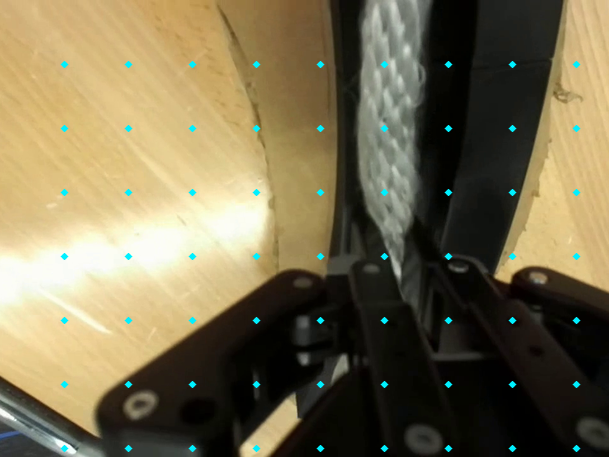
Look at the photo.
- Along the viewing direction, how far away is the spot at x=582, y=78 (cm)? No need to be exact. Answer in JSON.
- {"answer_cm": 22}
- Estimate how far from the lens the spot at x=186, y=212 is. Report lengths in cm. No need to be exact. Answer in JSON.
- {"answer_cm": 23}
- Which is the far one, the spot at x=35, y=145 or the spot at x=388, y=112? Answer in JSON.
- {"answer": "spot at x=35, y=145"}
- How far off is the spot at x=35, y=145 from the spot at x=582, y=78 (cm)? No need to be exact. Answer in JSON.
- {"answer_cm": 25}
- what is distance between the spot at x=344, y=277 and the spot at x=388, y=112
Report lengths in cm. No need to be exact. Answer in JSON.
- {"answer_cm": 5}
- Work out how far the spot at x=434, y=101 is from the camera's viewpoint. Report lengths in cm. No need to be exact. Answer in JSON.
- {"answer_cm": 14}
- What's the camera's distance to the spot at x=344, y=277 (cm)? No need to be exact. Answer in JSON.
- {"answer_cm": 13}
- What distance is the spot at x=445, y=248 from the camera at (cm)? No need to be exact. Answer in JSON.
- {"answer_cm": 17}
